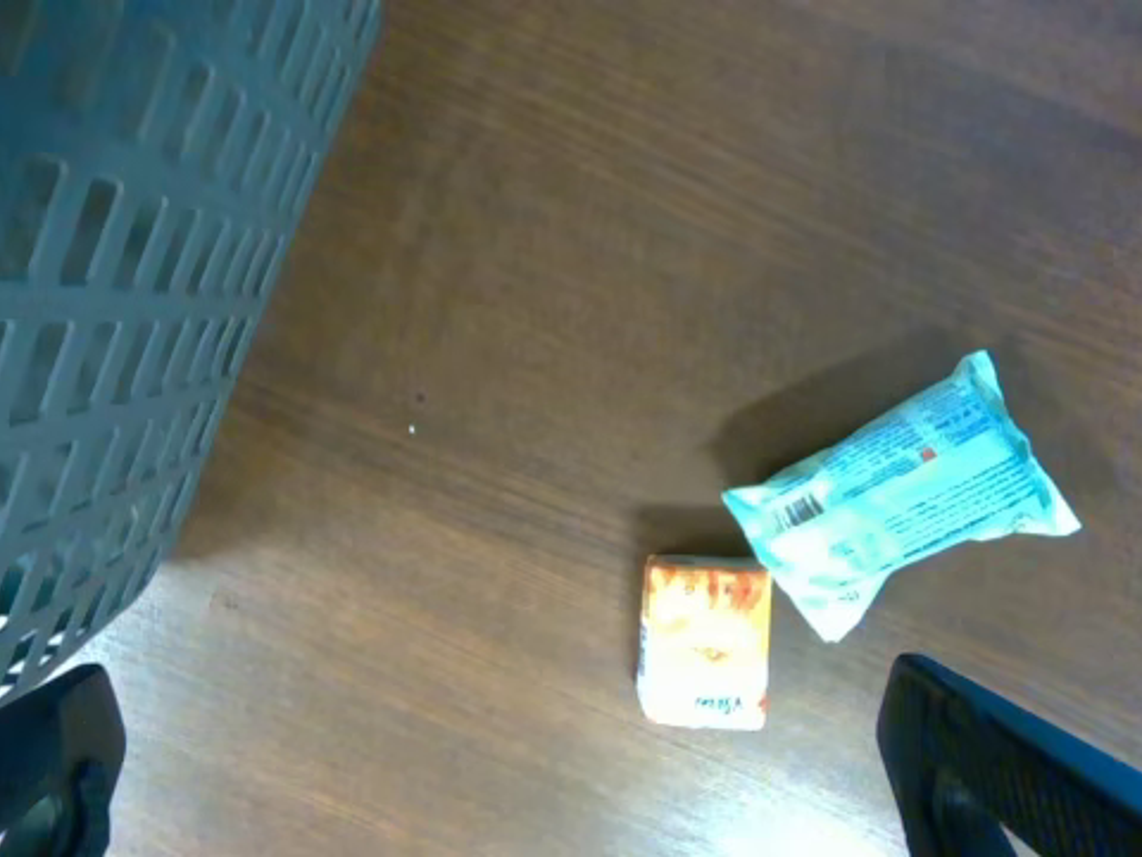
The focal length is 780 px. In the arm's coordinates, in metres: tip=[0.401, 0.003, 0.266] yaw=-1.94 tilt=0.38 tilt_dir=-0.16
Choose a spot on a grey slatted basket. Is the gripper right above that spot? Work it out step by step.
Grey slatted basket: pixel (32, 163)
Spot straight below the gripper: (554, 455)
Gap right in the image ≈ -0.100 m
Gap up in the image ≈ 0.082 m
Image right, in the arm's axes = (cos(yaw), sin(yaw)) = (cos(-1.94), sin(-1.94)) = (-0.361, -0.933)
Image up, in the arm's axes = (-sin(yaw), cos(yaw)) = (0.933, -0.361)
Move = gap right * image right + gap up * image up = -0.100 * (-0.361, -0.933) + 0.082 * (0.933, -0.361) = (0.113, 0.064) m
Target = tip + move = (0.401, 0.003) + (0.113, 0.064) = (0.514, 0.067) m
Distance to move = sqrt(0.113^2 + 0.064^2) = 0.130 m
Lined up (within 0.02 m)? 0.130 >= 0.02, so no
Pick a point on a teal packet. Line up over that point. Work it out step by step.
Teal packet: pixel (936, 479)
Spot straight below the gripper: (554, 455)
Gap right in the image ≈ 0.157 m
Gap up in the image ≈ -0.002 m
Image right, in the arm's axes = (cos(yaw), sin(yaw)) = (cos(-1.94), sin(-1.94)) = (-0.361, -0.933)
Image up, in the arm's axes = (-sin(yaw), cos(yaw)) = (0.933, -0.361)
Move = gap right * image right + gap up * image up = 0.157 * (-0.361, -0.933) + (-0.002) * (0.933, -0.361) = (-0.059, -0.146) m
Target = tip + move = (0.401, 0.003) + (-0.059, -0.146) = (0.342, -0.143) m
Distance to move = sqrt((-0.059)^2 + (-0.146)^2) = 0.157 m
Lined up to begin with (within 0.02 m)? 0.157 >= 0.02, so no
